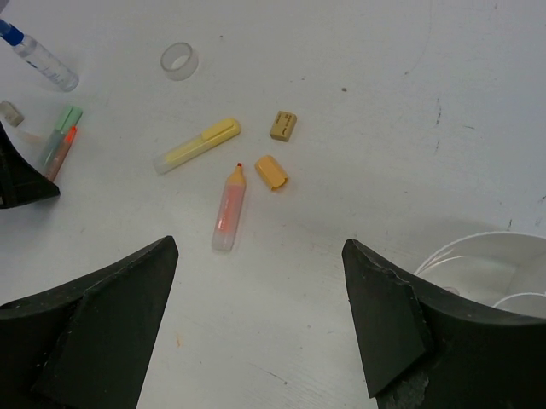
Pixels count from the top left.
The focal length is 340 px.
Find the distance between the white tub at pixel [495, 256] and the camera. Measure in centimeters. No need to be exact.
about 27 cm
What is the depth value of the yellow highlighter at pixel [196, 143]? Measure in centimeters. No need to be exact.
about 41 cm
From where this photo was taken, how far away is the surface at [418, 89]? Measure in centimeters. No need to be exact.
about 38 cm
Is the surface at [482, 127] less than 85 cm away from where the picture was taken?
yes
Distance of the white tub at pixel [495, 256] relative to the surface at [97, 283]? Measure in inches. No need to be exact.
about 11 in
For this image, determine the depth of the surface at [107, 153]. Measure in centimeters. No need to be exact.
about 46 cm
